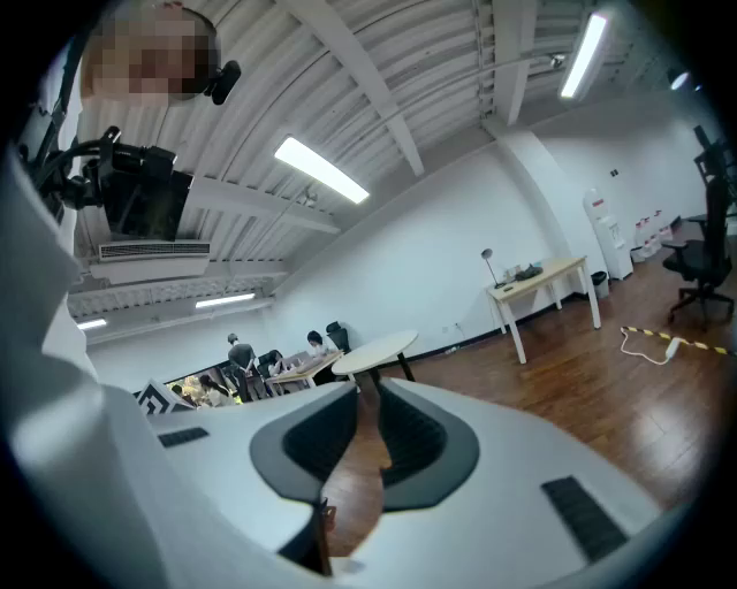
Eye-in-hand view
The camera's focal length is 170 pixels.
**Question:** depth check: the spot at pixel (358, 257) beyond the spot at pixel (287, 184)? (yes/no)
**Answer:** yes

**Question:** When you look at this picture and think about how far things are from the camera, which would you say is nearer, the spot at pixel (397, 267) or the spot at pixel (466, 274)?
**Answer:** the spot at pixel (466, 274)

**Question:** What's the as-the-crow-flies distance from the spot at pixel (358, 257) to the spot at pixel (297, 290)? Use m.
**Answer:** 1.81 m

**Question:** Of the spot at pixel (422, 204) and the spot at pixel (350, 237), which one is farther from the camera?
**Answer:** the spot at pixel (350, 237)

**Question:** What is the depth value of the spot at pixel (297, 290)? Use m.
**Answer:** 3.94 m

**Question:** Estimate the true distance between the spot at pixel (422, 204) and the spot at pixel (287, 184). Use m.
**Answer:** 1.99 m

